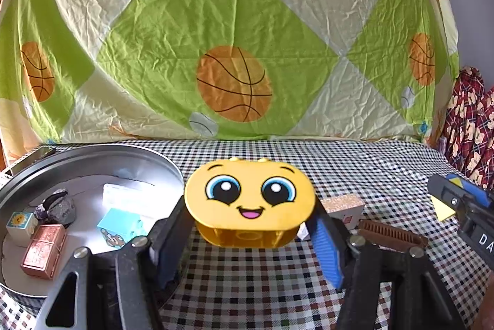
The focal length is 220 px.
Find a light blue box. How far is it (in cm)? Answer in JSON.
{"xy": [121, 225], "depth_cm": 17.1}
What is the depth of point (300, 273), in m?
0.176
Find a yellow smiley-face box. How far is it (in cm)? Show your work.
Position in the image: (249, 202)
Endpoints: (184, 201), (316, 204)
Apparent size = sqrt((316 - 184)^2 + (204 - 201)^2) = 132 px
True size ≈ 6.1 cm
Depth = focal length * true size / apparent size = 220 * 6.1 / 132 = 10.2 cm
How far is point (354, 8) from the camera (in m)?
0.379
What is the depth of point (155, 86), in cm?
40.1
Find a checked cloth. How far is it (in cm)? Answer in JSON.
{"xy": [255, 297], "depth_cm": 15.0}
